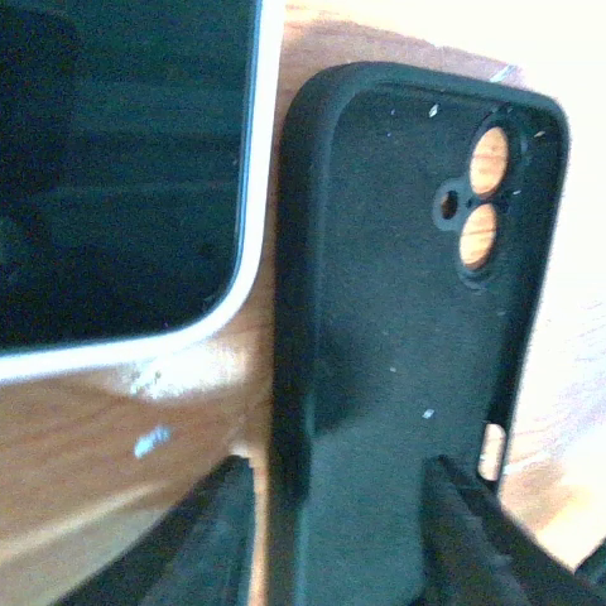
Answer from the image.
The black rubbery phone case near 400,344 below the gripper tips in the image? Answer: No.
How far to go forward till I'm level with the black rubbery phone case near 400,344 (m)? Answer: The black rubbery phone case near 400,344: 0.026 meters.
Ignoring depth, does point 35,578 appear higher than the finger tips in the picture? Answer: No.
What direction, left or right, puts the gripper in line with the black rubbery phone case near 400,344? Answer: right
